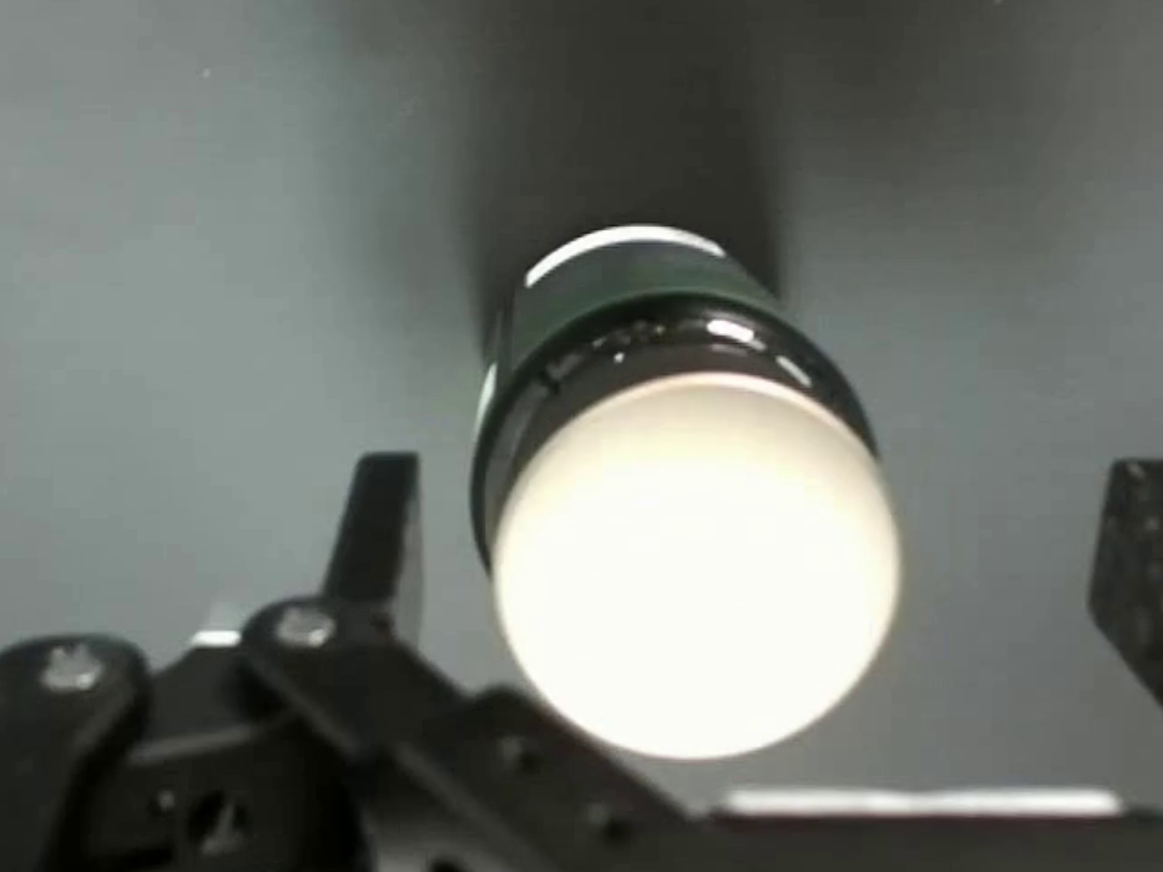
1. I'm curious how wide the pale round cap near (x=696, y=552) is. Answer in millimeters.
53 millimeters, roughly.
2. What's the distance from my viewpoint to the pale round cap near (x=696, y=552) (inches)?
6.7 inches.
